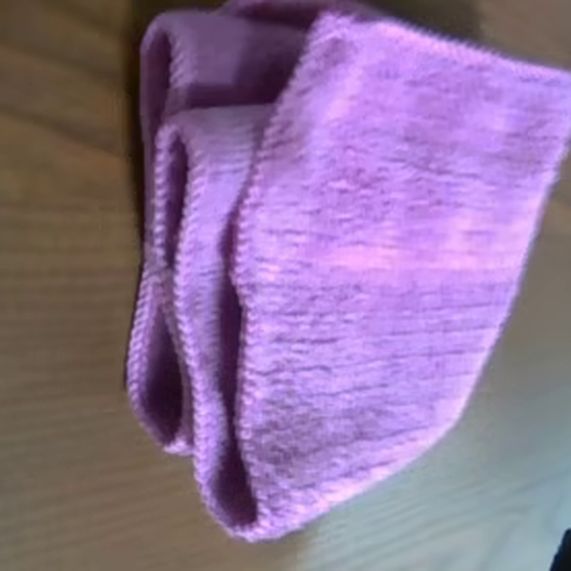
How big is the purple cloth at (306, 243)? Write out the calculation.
Physical size ≈ 12.3 cm
Opposite edges: (216, 516), (381, 17)
Apparent size = √((381 − 216)² + (516 − 17)²) = 526 px
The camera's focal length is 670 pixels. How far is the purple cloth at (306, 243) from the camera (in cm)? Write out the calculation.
Depth = focal length × physical size ÷ apparent size = 670 × 12.3 ÷ 526 = 15.7 cm
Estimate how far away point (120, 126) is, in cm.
16.7
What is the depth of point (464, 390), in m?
0.229
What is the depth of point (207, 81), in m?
0.152
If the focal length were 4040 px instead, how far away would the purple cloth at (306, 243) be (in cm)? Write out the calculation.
Depth = focal length × physical size ÷ apparent size = 4040 × 12.3 ÷ 526 = 94.5 cm
